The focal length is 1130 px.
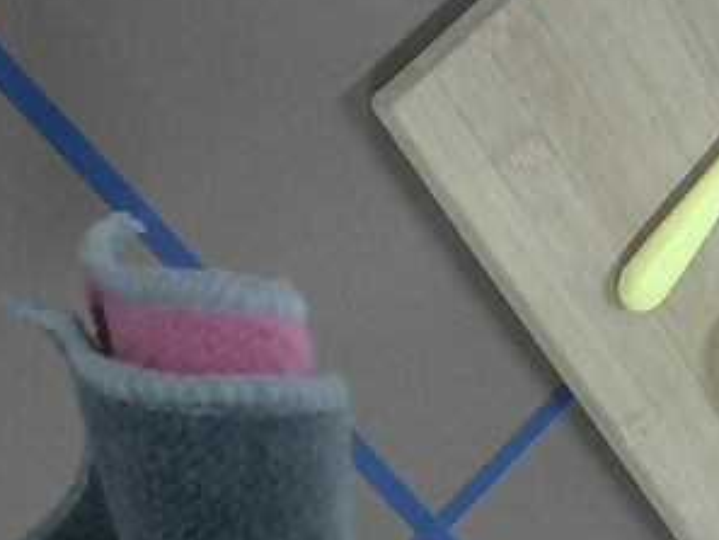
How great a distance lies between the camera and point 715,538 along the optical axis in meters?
0.52

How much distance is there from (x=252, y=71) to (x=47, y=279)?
0.10 m

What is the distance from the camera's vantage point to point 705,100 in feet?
1.49

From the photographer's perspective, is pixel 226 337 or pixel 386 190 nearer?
pixel 226 337

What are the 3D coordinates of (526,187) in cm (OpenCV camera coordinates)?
(6.1, -3.0, 42.8)

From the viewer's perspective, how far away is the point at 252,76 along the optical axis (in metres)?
0.38

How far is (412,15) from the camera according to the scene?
15.99 inches

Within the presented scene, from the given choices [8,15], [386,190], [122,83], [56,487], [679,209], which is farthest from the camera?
[679,209]

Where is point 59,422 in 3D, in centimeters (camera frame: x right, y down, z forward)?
(-10.4, 5.3, 38.4)

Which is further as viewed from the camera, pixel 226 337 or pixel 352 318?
pixel 352 318

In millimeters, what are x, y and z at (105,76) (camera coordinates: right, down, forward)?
(-83, -63, 361)

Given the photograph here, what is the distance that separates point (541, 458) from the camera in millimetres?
487

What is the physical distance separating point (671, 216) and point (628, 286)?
0.03 meters

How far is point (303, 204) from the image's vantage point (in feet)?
1.33

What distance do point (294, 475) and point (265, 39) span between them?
10.08 inches

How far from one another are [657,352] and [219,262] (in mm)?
191

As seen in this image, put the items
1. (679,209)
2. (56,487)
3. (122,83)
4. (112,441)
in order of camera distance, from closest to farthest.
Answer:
(112,441) → (122,83) → (56,487) → (679,209)

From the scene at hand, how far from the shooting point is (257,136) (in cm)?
39.1

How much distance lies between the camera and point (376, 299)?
0.43m

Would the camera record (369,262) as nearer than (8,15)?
No

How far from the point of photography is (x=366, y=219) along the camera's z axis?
419 millimetres

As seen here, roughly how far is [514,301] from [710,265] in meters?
0.09

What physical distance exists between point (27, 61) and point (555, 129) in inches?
7.62
